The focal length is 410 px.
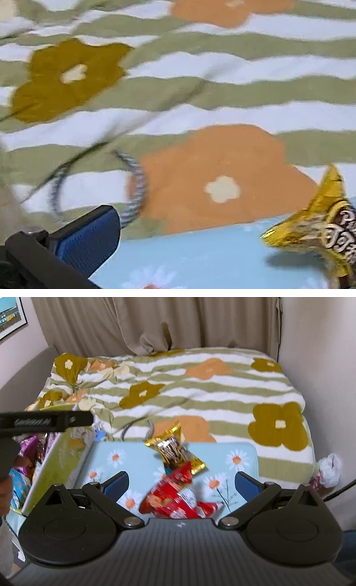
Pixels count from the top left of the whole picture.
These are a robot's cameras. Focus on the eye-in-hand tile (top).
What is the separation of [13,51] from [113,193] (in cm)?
43.5

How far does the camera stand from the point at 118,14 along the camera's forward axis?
87.0 centimetres

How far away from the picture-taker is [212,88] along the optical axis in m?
0.72

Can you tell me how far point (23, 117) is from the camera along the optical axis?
2.301 feet

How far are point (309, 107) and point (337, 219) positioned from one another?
0.43m

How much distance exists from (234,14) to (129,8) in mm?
242

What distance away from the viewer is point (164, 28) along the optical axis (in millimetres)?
818

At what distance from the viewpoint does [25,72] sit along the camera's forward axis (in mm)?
776

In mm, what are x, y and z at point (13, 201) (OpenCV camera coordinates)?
(-122, 43, 279)

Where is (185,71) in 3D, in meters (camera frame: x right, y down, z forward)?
(0.011, -0.130, 0.718)

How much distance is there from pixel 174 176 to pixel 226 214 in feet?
0.33

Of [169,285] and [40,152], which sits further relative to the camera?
[40,152]

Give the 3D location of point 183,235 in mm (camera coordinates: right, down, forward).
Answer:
(4, 79, 342)

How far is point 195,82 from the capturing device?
2.324 ft

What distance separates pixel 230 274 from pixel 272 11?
680mm

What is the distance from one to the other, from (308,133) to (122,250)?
0.41 m

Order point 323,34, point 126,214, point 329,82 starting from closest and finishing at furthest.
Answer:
1. point 126,214
2. point 329,82
3. point 323,34

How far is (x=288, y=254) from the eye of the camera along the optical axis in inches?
12.60

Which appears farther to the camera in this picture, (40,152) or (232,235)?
(40,152)

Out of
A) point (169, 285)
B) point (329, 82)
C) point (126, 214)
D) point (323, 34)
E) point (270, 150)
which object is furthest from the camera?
point (323, 34)

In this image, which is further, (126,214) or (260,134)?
(260,134)

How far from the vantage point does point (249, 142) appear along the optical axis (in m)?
0.63

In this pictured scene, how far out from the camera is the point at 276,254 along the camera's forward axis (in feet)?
1.05
